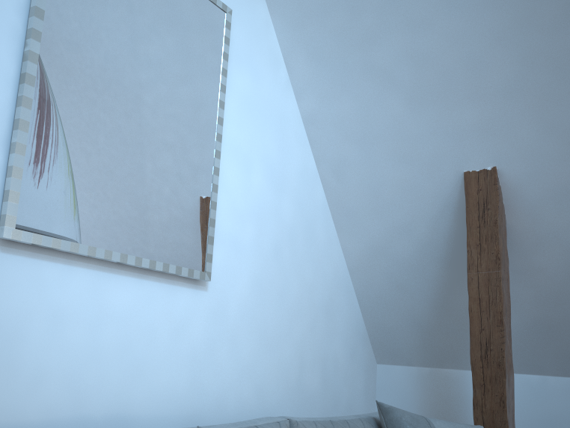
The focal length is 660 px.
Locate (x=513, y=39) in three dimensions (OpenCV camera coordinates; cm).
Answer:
(94, -72, 281)

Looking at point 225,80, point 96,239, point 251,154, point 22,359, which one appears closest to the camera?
point 22,359

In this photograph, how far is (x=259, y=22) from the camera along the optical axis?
3146 mm

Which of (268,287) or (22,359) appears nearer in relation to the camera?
(22,359)

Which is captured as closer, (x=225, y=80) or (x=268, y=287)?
(x=225, y=80)

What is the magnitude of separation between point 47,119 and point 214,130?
33.3 inches

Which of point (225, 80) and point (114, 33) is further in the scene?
point (225, 80)

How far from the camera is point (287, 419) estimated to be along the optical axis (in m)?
2.08

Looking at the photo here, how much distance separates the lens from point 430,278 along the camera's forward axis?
3.56m

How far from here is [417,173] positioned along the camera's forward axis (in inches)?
130

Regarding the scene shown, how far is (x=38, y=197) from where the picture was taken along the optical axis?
1960 millimetres

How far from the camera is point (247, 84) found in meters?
3.03

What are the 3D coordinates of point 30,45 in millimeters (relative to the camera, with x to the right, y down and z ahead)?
(-766, -508, 1968)

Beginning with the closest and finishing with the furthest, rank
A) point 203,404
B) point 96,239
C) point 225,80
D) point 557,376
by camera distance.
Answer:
point 96,239
point 203,404
point 225,80
point 557,376

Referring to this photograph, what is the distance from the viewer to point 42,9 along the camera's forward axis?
2.01 m

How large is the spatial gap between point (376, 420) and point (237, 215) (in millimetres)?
1019

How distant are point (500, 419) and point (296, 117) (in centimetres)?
172

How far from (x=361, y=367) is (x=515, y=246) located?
1153mm

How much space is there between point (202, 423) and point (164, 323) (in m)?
0.46

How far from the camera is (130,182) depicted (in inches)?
90.4

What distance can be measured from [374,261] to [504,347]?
87 cm

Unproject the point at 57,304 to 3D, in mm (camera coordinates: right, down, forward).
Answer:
(-712, 281, 2031)

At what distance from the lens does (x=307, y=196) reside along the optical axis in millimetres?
3435
